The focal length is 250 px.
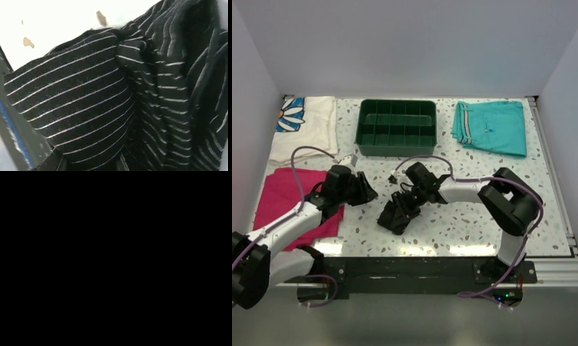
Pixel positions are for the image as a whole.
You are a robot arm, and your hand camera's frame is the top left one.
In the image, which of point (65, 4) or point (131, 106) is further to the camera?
point (65, 4)

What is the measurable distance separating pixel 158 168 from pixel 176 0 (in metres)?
0.070

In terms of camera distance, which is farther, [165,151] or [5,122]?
[5,122]

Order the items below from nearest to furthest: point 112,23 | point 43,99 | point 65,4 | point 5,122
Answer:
point 43,99 < point 112,23 < point 65,4 < point 5,122

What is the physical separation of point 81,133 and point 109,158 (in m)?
0.018

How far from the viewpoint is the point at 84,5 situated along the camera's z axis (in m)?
0.154

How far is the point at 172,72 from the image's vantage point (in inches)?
3.69

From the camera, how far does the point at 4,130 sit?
30.4 centimetres

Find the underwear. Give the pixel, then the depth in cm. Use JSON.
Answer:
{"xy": [96, 103], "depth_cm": 10.1}

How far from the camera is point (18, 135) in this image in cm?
27.7

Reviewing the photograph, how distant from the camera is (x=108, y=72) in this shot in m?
0.102

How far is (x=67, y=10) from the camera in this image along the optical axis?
166 millimetres

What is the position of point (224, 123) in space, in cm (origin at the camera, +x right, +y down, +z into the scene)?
(4.4, 1.6, 10.3)

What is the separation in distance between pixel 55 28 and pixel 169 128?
11.5 cm

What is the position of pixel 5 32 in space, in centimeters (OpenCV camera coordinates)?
(-10.4, -5.0, 23.8)

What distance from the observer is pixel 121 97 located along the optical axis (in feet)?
0.345

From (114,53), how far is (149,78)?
0.058ft

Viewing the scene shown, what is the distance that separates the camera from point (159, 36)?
0.098 meters
